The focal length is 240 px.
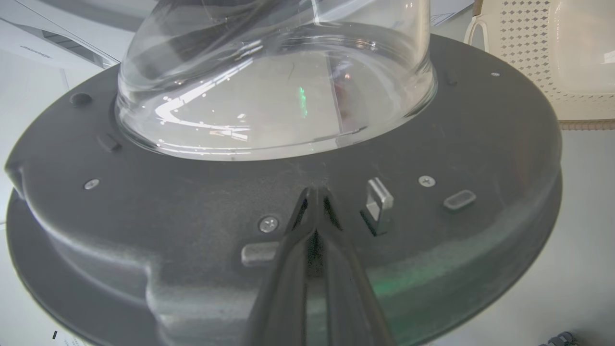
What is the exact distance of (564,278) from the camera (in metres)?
0.40

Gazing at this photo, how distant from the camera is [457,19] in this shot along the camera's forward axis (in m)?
0.40

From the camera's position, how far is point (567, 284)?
1.308 ft

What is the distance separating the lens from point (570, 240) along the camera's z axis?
1.299 feet
